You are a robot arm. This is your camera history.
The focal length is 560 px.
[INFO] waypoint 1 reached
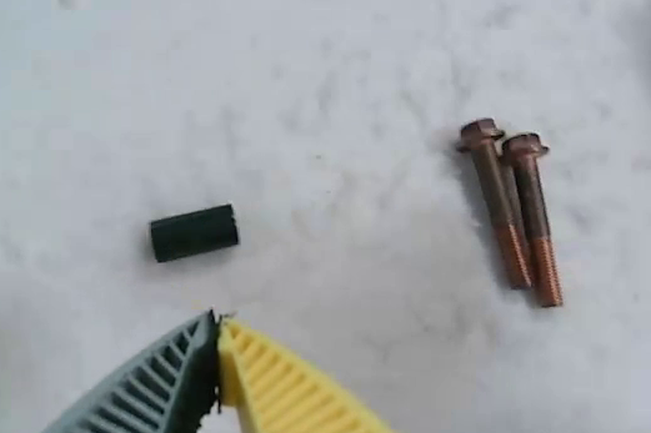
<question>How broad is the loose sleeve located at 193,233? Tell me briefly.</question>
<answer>Somewhere near 0.8 inches.</answer>
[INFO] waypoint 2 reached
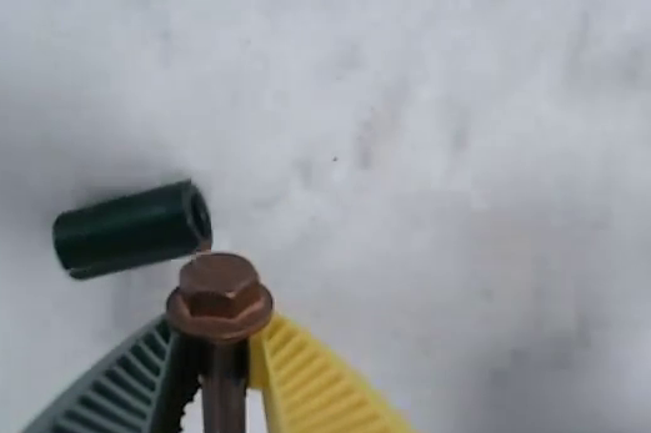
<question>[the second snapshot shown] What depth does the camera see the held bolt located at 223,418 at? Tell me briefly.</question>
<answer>Maybe 4.9 inches.</answer>
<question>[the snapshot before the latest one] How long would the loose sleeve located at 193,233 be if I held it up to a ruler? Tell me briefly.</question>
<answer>Roughly 1.6 inches.</answer>
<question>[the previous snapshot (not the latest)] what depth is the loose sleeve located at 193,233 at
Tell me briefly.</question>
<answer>The loose sleeve located at 193,233 sits about 9.9 inches away.</answer>
